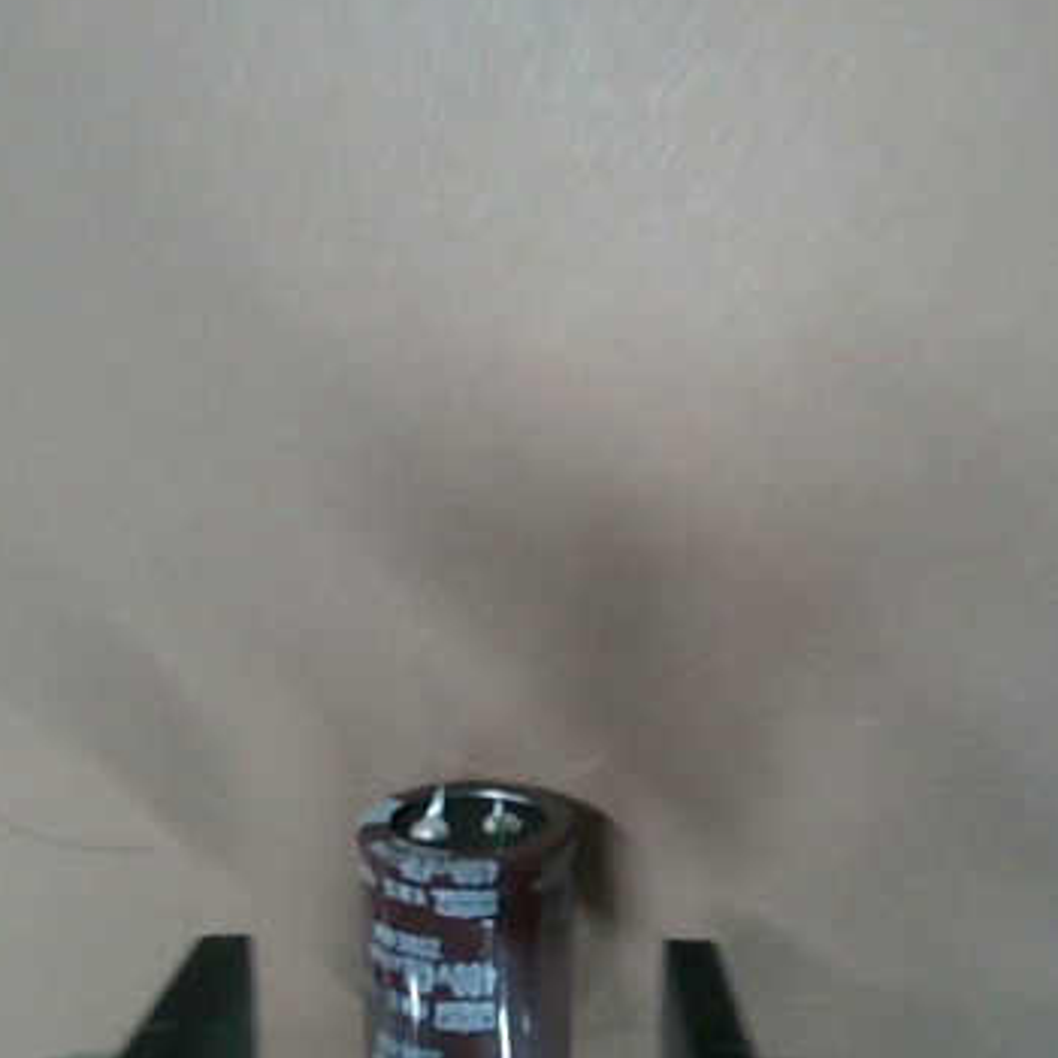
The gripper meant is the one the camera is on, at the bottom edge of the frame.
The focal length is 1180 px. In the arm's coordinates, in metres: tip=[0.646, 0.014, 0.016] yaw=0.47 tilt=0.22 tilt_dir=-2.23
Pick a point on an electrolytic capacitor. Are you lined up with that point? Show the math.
Electrolytic capacitor: at (464, 977)
Spot straight below the gripper: (452, 1036)
Gap right in the picture ≈ 0.004 m
Gap up in the picture ≈ 0.015 m
Picture right, in the arm's axes = (cos(yaw), sin(yaw)) = (cos(0.47), sin(0.47)) = (0.892, 0.453)
Picture up, in the arm's axes = (-sin(yaw), cos(yaw)) = (-0.453, 0.892)
Move = gap right × picture right + gap up × picture up = 0.004 × (0.892, 0.453) + 0.015 × (-0.453, 0.892) = (-0.003, 0.015) m
Goal = tip + move = (0.646, 0.014) + (-0.003, 0.015) = (0.643, 0.029) m
Length of the move = √((-0.003)² + 0.015²) = 0.015 m
Lined up (within 0.02 m)? 0.015 < 0.02, so yes
